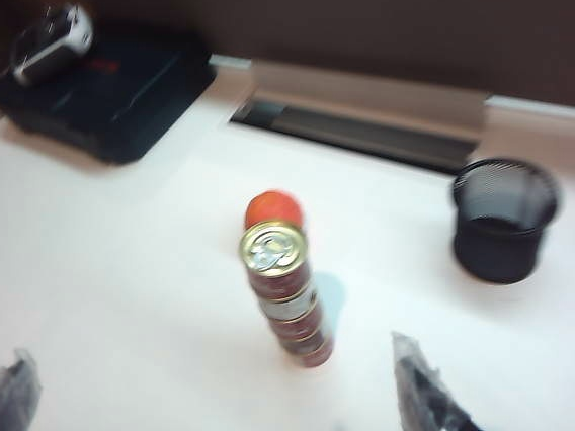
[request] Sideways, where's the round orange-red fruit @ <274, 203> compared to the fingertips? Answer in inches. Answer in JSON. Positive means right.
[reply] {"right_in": 0.9}
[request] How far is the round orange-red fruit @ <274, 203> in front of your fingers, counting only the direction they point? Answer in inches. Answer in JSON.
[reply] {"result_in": 15.0}
